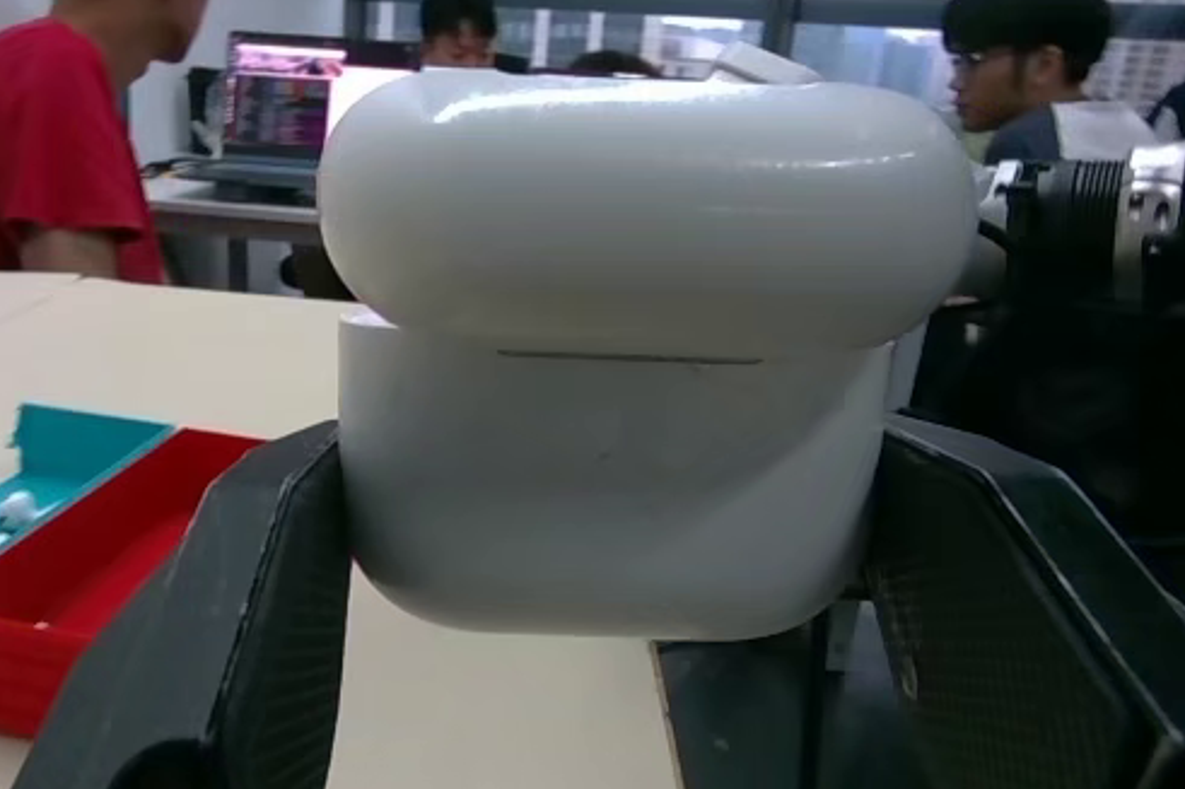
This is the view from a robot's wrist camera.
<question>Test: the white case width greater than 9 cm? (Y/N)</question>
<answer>N</answer>
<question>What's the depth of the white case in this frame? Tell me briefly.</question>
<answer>The camera is 8.3 cm from the white case.</answer>
